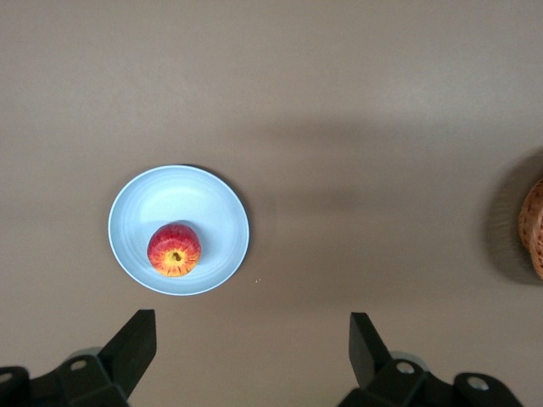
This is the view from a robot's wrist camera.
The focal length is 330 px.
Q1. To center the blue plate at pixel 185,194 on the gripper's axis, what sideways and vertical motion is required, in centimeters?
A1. Left: 11.9 cm and up: 5.3 cm.

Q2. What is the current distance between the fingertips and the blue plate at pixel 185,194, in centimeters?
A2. About 34.5 cm.

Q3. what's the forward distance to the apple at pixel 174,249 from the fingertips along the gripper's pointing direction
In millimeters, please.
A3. About 271 mm.

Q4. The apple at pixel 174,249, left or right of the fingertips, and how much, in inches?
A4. Left: 4.8 in.

